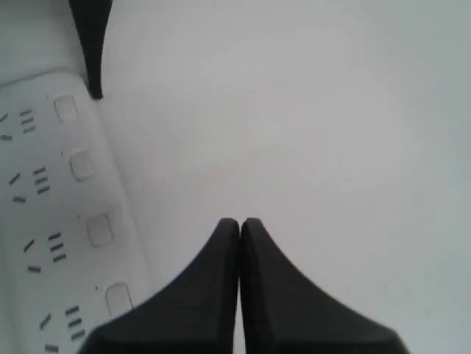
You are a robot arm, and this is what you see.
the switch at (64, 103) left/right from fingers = 114 mm to the left
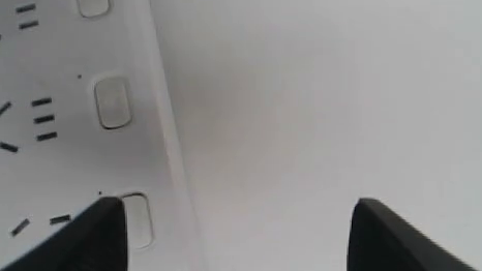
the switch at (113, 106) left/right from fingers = 43 mm to the left
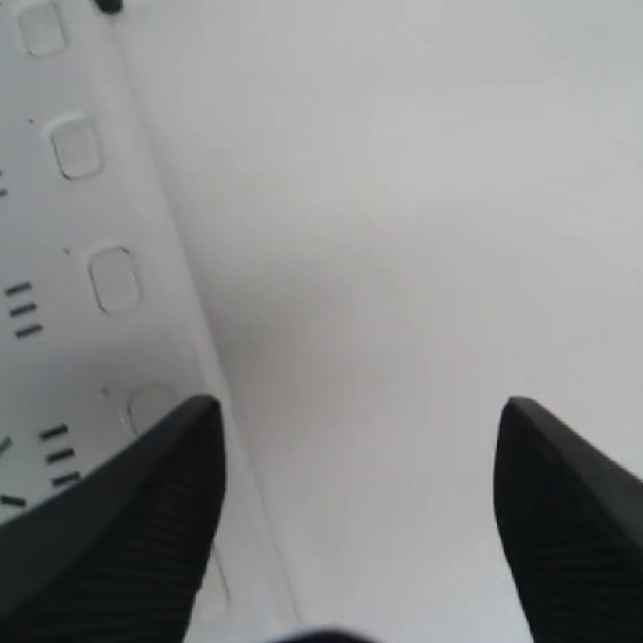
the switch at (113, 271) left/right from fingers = 67 mm to the left
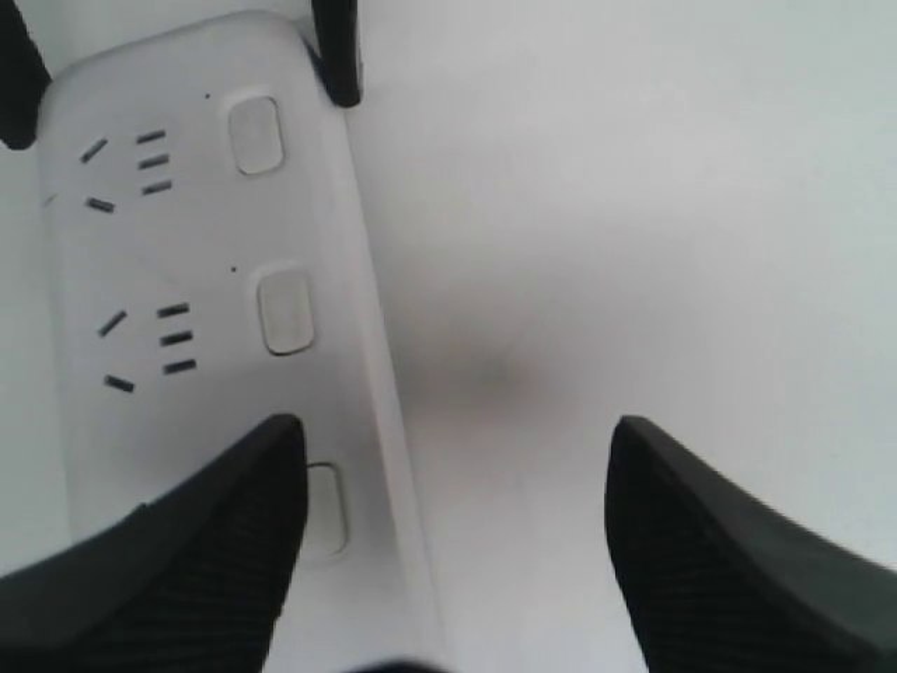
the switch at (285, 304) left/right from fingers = 37 mm to the left
